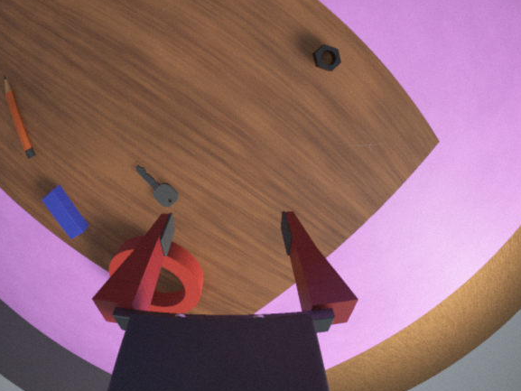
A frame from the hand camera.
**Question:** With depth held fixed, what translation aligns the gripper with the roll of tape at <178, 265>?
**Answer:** 2.1 inches to the left, 3.0 inches down.

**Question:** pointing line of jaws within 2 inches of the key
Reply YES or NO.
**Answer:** NO.

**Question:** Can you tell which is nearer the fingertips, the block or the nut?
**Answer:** The nut.

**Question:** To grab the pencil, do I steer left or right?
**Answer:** Left.

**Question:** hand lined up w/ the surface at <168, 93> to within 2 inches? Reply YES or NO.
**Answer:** NO.

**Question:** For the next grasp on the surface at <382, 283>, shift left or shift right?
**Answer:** Right.

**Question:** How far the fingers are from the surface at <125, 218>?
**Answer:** Approx. 5.0 inches.

